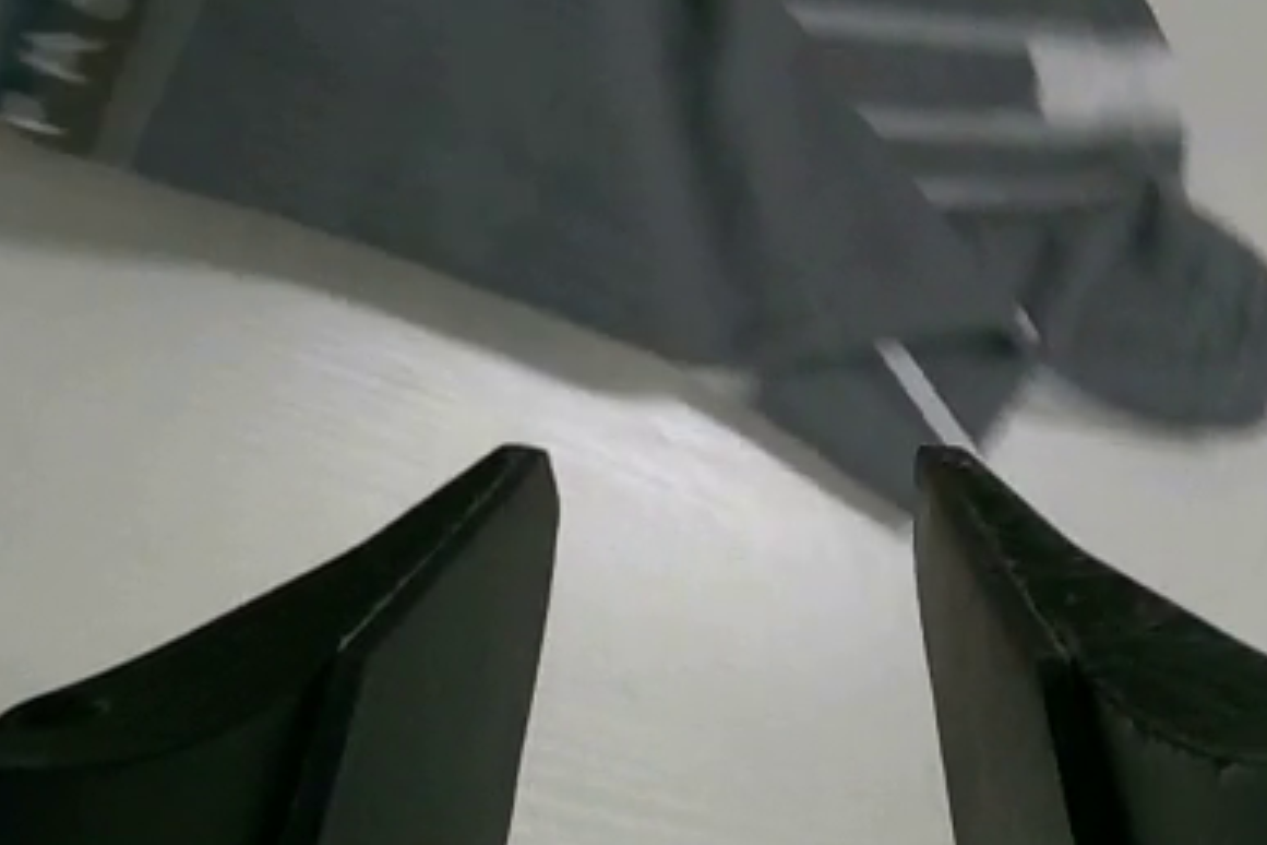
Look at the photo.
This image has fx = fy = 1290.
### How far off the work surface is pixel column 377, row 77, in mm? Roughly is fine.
Its height is 50 mm.

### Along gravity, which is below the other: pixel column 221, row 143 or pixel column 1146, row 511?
Pixel column 1146, row 511 is lower.

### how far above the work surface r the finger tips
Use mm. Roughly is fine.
I'd estimate 175 mm.

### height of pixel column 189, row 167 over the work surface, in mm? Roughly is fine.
Its height is 37 mm.

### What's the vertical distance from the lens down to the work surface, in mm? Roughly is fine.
The camera is at 310 mm.

